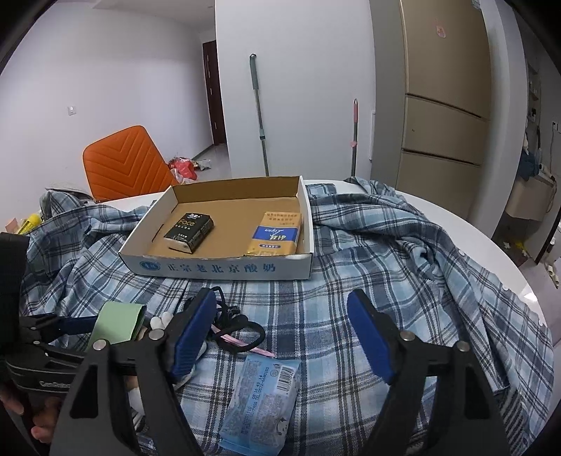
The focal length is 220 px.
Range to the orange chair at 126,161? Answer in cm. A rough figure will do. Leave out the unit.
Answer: 74
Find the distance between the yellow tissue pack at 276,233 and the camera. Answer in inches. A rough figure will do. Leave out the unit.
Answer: 11
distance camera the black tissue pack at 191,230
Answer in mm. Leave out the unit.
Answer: 281
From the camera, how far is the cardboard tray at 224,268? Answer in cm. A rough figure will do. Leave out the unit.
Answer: 22
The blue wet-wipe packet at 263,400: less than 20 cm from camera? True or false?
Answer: True.
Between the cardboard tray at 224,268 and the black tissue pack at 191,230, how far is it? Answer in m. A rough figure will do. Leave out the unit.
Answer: 0.10
